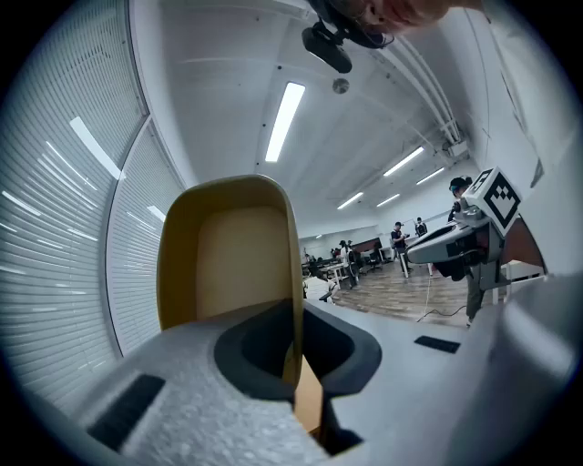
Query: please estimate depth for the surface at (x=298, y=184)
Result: 173.3in
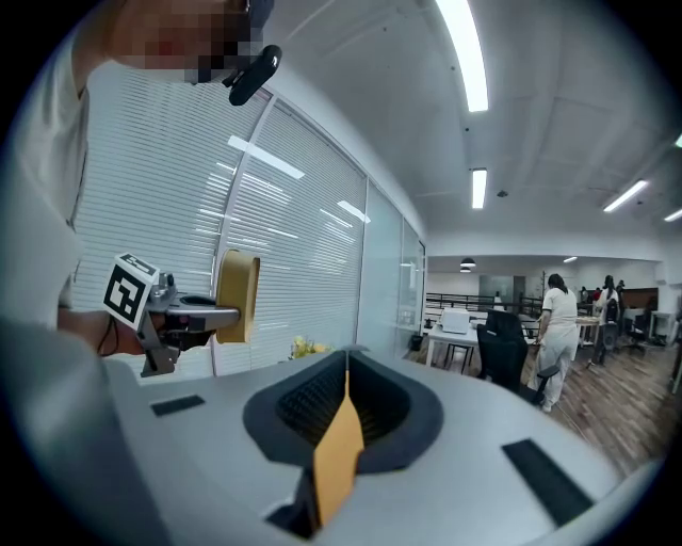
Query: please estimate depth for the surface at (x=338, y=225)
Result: 47.7in
